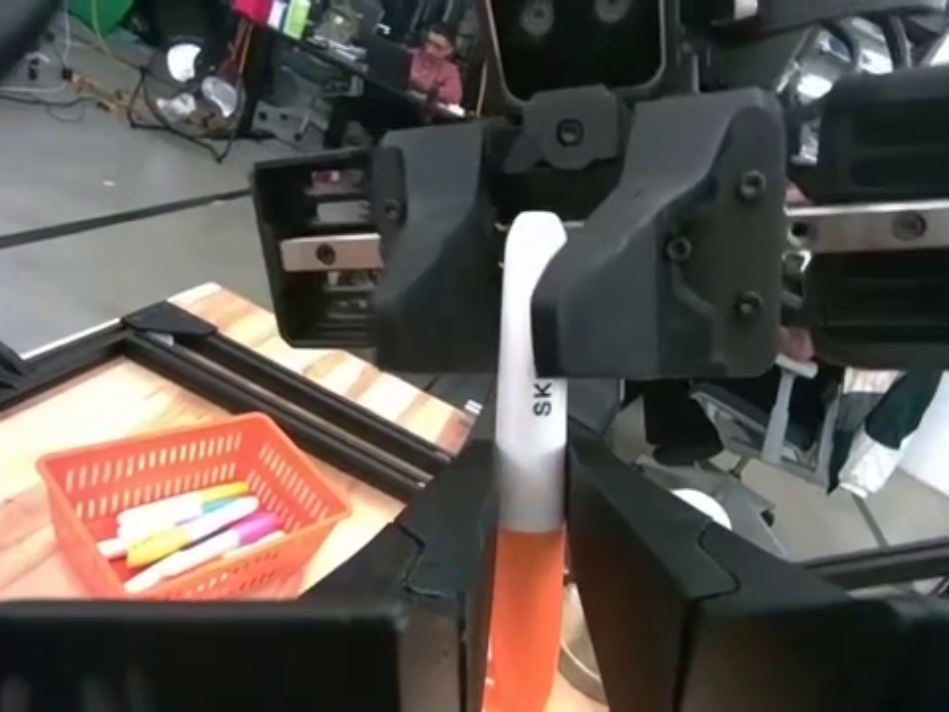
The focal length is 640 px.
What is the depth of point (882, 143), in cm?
13.8
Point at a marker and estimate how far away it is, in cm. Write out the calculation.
Pixel: (532, 412)
Edge pixels: (496, 461), (563, 462)
Size in the image = √((563 - 496)² + (462 - 461)²) = 67 px
Real size ≈ 1.1 cm
Depth = focal length × real size / size in the image = 640 × 1.1 / 67 = 10.5 cm
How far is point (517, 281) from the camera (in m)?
0.101
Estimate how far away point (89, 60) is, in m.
4.104
